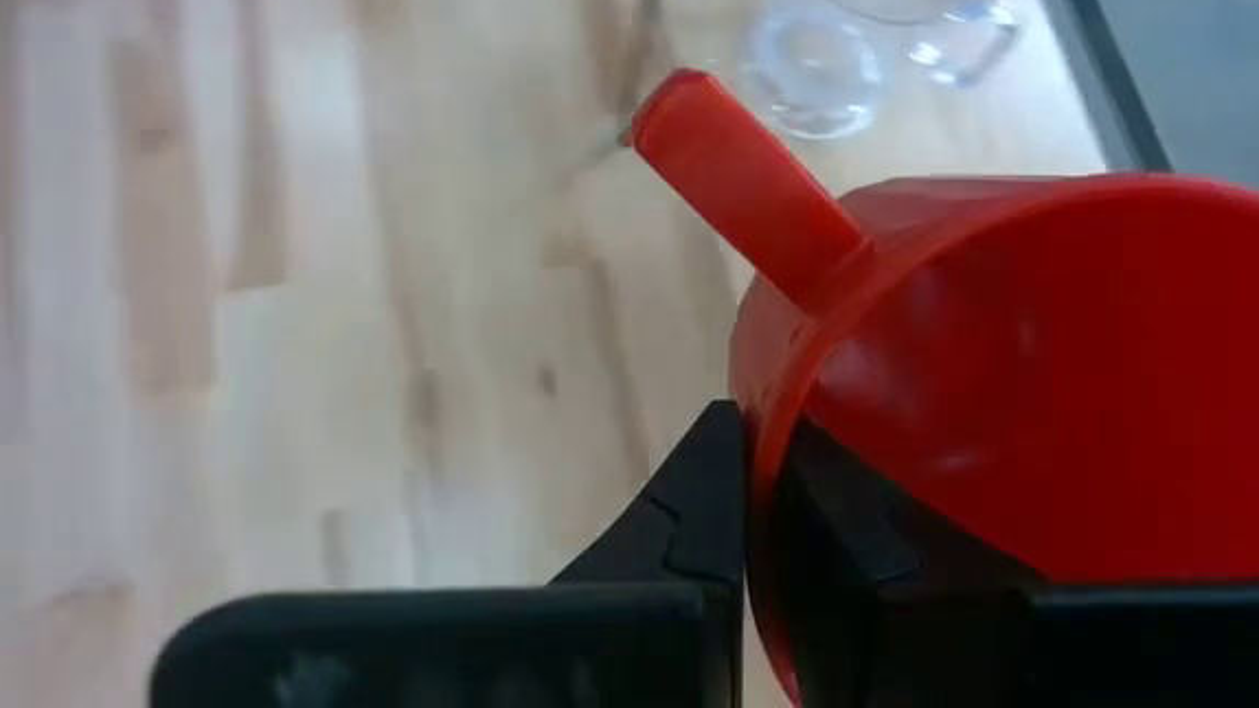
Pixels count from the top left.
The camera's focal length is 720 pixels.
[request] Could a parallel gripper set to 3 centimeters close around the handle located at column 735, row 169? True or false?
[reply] true
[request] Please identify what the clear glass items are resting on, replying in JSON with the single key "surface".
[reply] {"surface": "light wooden surface"}
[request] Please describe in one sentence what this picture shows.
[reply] A black gripper grasps the rim of a red container with a protruding handle above a light wooden surface, with clear glass items near the top edge of the picture.
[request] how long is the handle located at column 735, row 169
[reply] 3.3 centimeters
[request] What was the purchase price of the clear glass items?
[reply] The price of the clear glass items cannot be determined from the photograph.
